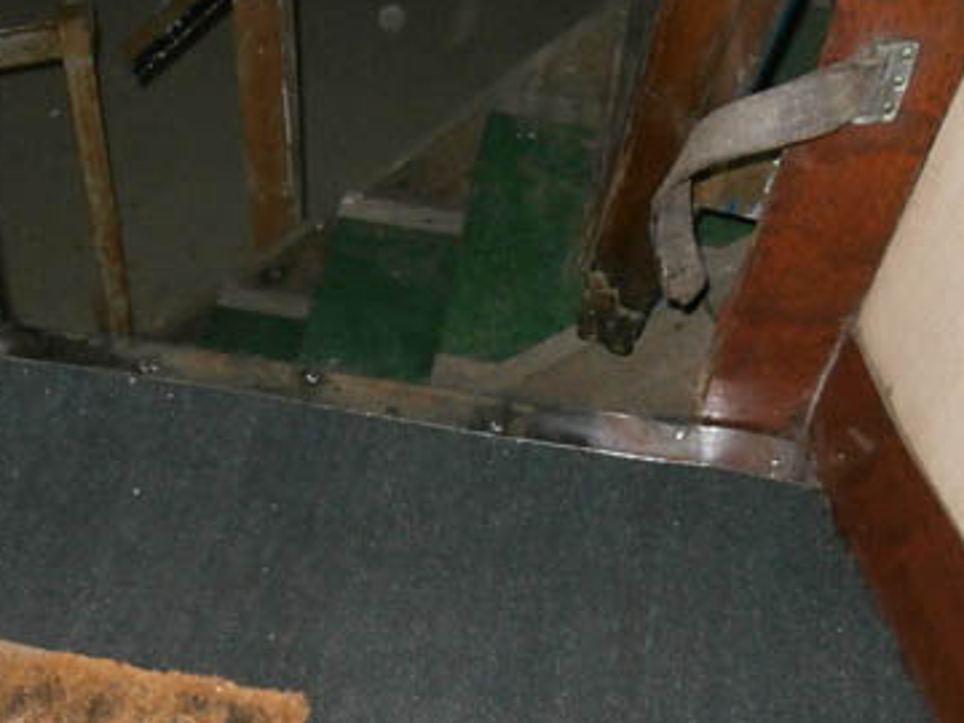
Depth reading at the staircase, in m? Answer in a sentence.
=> The camera is 1.9 m from the staircase.
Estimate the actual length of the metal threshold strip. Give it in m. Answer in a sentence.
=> I'd guess 0.7 m.
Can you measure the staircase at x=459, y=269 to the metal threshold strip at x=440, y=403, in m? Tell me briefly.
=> Close to 0.5 m.
